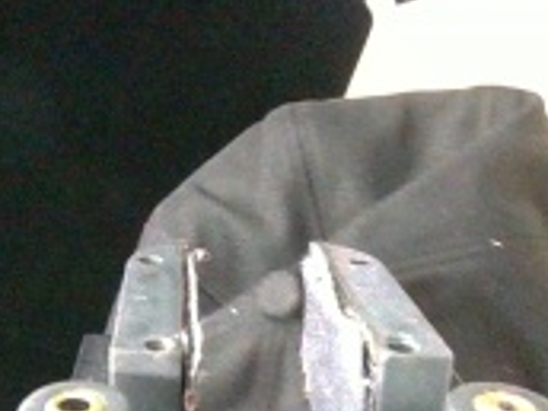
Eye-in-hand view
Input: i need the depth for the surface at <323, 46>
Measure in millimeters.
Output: approx. 1490 millimeters
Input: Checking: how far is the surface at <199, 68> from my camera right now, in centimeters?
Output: approx. 134.9 centimeters
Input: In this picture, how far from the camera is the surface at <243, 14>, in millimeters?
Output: approx. 1391 millimeters
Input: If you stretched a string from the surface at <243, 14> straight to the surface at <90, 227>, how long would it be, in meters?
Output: approx. 0.516 meters
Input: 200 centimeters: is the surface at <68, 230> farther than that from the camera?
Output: no
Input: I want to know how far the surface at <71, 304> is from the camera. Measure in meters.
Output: approx. 1.253 meters
